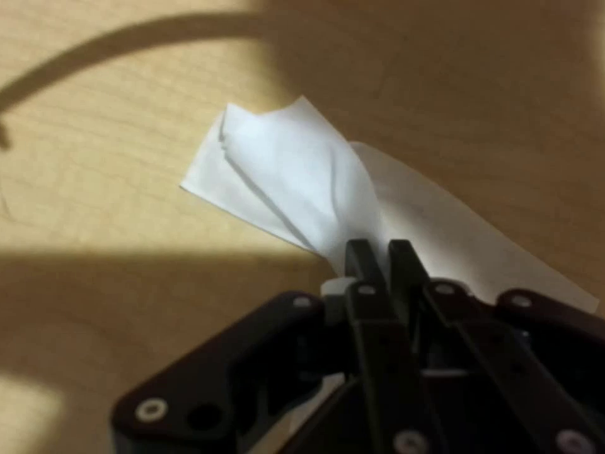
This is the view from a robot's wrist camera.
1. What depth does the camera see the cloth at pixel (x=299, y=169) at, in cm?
Roughly 17.1 cm.
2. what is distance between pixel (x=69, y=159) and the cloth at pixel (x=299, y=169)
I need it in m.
0.089 m
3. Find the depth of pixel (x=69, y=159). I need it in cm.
Roughly 17.9 cm from the viewpoint.
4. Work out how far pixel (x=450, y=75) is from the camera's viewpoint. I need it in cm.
Depth: 18.8 cm.
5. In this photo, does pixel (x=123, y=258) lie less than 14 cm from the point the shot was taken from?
Nope
